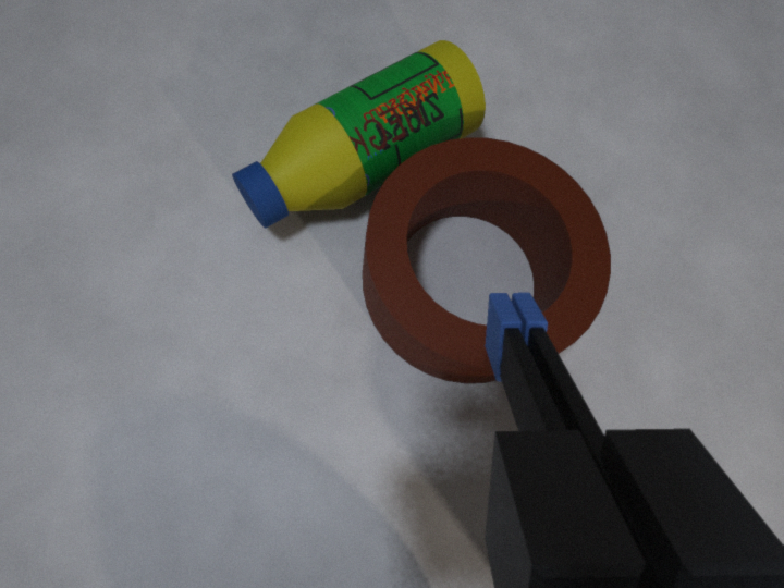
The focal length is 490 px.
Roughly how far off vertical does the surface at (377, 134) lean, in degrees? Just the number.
58

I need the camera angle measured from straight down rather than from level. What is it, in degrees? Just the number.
19

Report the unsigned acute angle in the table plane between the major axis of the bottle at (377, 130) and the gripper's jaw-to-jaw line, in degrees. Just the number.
35

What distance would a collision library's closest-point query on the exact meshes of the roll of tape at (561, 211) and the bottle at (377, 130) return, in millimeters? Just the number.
6

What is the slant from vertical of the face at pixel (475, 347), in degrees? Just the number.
90

